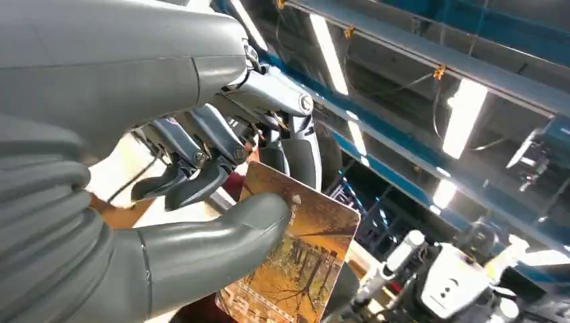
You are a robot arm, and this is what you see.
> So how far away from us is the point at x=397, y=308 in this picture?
about 1.73 metres
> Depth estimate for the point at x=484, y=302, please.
about 1.53 metres
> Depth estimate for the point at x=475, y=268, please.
about 1.56 metres
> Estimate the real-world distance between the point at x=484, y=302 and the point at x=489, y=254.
about 0.25 metres
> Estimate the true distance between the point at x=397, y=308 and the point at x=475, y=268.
about 0.49 metres
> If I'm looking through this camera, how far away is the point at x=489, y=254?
about 1.59 metres
